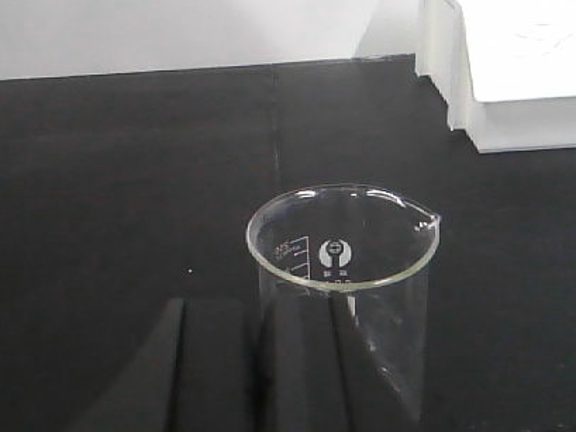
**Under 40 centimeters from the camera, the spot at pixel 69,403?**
yep

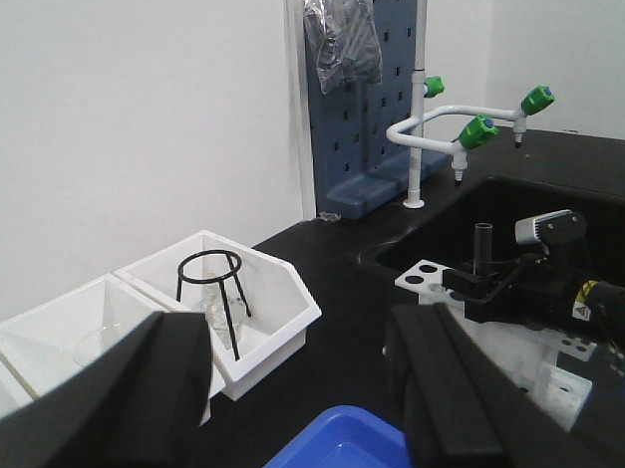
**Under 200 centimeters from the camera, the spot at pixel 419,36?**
yep

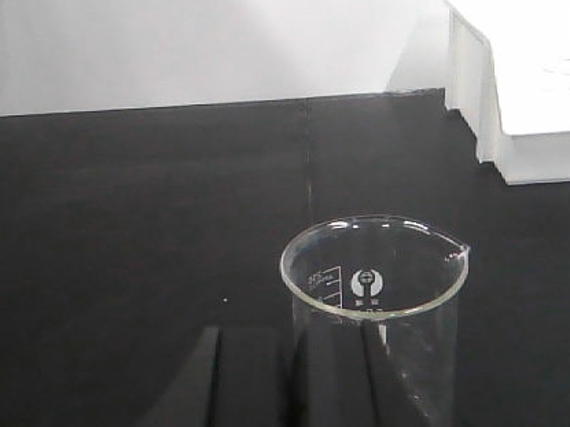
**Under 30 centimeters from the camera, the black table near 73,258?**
nope

